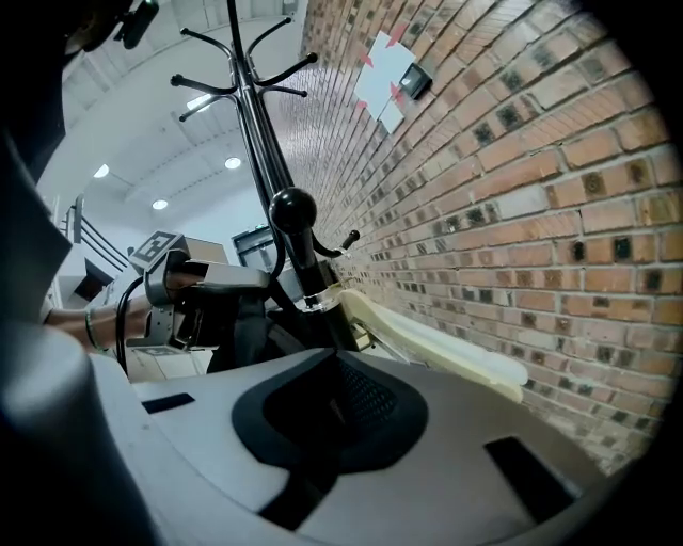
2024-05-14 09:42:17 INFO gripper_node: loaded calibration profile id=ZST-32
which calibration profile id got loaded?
ZST-32
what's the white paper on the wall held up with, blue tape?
No, the tape on the white paper is red.
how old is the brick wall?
Can't tell from the photo.
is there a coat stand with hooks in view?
Yes, a dark coat stand with several hooks is in view.
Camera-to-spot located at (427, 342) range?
0.167 meters
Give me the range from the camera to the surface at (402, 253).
0.703 meters
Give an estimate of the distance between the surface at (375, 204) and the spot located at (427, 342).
0.717 meters
